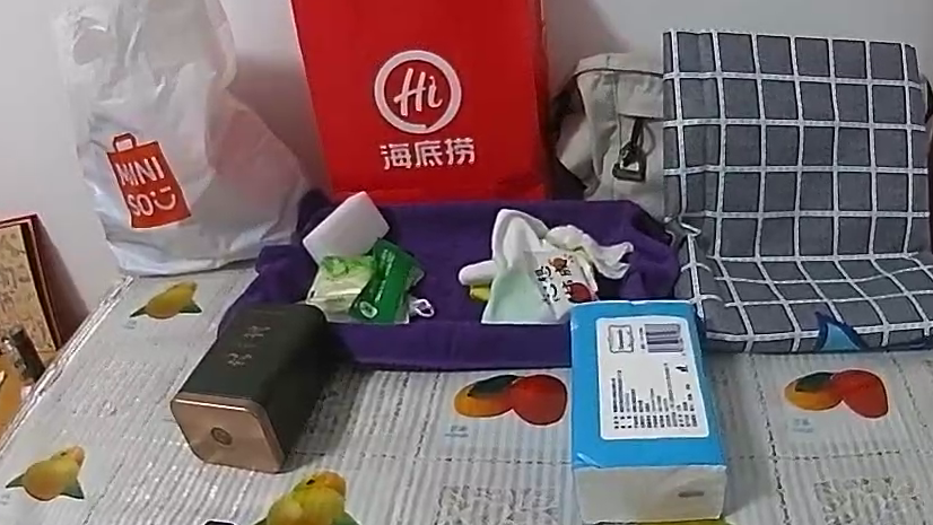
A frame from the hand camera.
[request] Which is nearer in depth, the blue tissue pack or the purple cloth tray?
[reply] Of the blue tissue pack and the purple cloth tray, the camera is closer to the blue tissue pack.
[request] Would the blue tissue pack make it through a 21 cm-wide passage? Write 1 for yes and 0 for no.
[reply] 1
[request] Estimate the true distance between the red paper bag at (x=425, y=63) and the purple cloth tray at (x=443, y=237).
[reply] Between the red paper bag at (x=425, y=63) and the purple cloth tray at (x=443, y=237), the distance is 17.5 cm.
